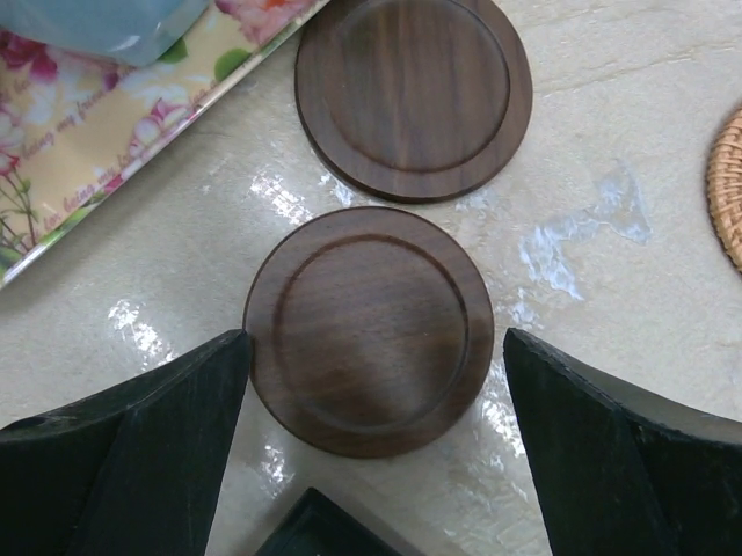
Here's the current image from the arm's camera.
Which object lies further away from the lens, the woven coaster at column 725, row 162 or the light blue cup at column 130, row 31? Farther: the woven coaster
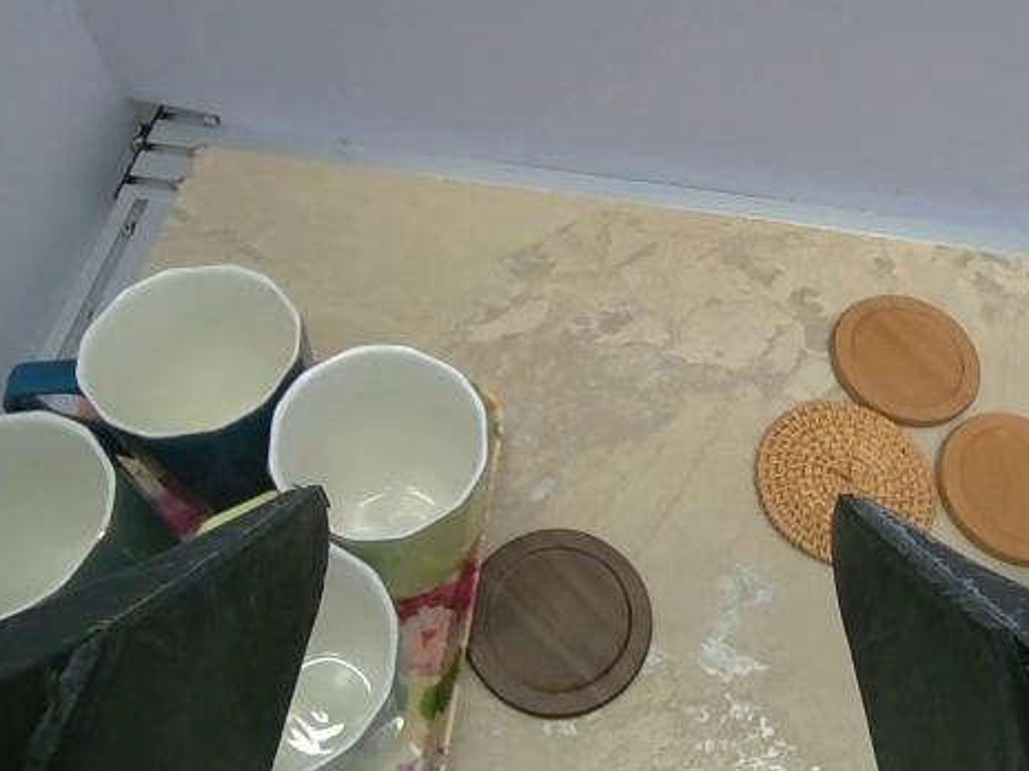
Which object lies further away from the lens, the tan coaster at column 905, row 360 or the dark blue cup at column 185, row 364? Farther: the tan coaster
